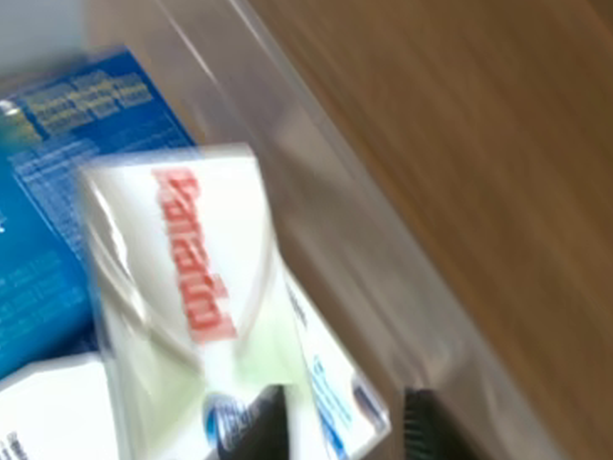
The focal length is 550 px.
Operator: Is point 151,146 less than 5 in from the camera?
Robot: Nope
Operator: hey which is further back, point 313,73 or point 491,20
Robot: Point 491,20
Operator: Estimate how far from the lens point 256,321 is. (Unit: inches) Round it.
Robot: Around 6 in
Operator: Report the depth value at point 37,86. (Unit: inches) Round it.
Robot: Around 7 in
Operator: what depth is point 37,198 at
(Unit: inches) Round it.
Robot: Around 7 in
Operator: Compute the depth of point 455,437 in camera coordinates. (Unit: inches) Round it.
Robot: Around 3 in
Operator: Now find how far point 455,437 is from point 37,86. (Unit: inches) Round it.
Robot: Around 7 in
